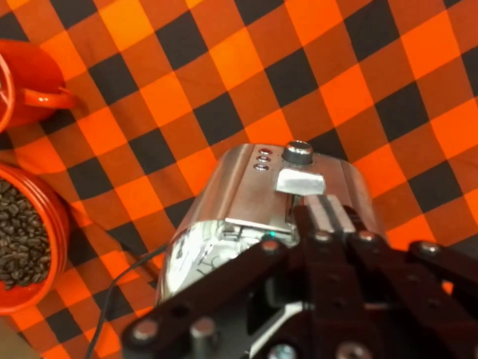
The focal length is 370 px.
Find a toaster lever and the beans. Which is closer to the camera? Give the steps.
Toaster lever: pixel (300, 181), depth ≈ 22.8 cm
Beans: pixel (6, 234), depth ≈ 39.1 cm
Comparison: 22.8 < 39.1
Answer: toaster lever
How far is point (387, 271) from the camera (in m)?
0.102
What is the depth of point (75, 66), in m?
0.371
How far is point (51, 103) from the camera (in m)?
0.327
